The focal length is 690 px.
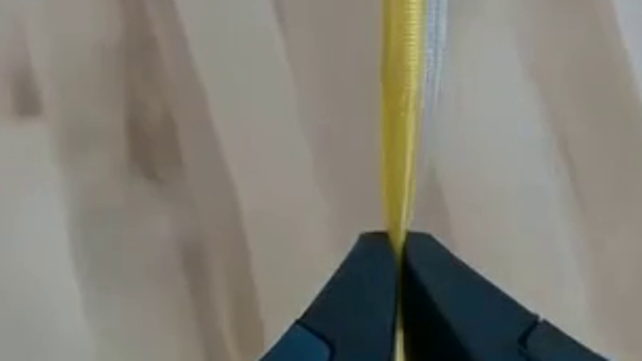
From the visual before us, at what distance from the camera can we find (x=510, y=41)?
0.853 feet

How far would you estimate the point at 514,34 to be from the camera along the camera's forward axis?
261 mm

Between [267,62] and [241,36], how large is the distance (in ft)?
0.043

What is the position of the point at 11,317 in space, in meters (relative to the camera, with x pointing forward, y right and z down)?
(0.236, -0.104, 0.046)

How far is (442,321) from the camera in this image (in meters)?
0.078

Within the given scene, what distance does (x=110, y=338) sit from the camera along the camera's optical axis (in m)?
0.238

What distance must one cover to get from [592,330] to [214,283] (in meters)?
0.139

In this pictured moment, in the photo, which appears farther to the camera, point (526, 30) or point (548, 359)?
point (526, 30)

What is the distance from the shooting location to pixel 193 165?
246 mm

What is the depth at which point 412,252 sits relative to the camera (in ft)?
0.317

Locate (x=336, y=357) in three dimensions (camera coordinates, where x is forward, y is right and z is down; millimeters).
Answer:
(68, 2, 17)

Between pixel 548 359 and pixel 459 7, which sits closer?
pixel 548 359

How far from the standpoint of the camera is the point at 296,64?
0.828 ft

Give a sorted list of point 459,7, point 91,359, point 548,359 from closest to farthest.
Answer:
point 548,359 < point 91,359 < point 459,7

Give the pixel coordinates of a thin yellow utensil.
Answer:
(402, 13)

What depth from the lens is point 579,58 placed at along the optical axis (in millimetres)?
262

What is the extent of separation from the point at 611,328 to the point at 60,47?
22.5 cm

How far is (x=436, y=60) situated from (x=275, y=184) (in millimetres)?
75
